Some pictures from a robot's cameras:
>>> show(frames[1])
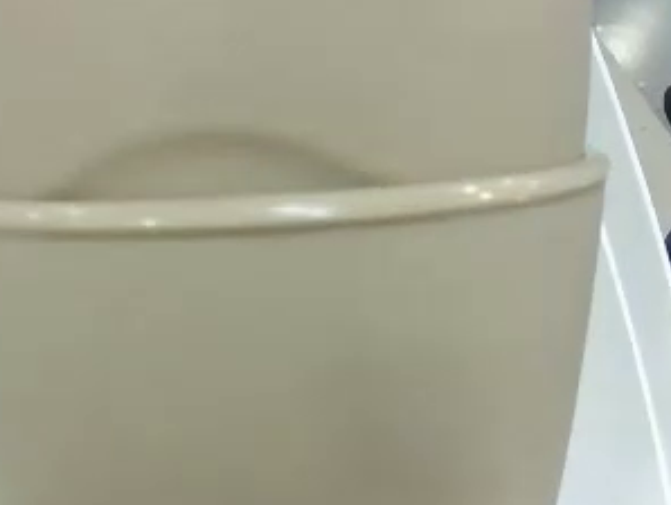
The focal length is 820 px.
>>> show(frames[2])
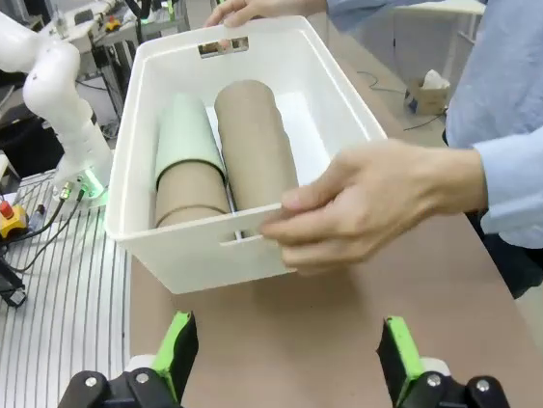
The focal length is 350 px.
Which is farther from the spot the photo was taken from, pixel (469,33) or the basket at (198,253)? Pixel (469,33).
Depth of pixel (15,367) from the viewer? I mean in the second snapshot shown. Roughly 54.4 centimeters.
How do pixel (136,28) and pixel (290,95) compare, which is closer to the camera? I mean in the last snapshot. Pixel (290,95).
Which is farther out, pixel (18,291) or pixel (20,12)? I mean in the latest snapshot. Pixel (20,12).
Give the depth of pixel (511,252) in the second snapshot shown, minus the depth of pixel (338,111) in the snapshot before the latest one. 50.5 centimeters.
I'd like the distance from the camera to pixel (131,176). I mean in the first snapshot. Roughly 6.7 centimeters.
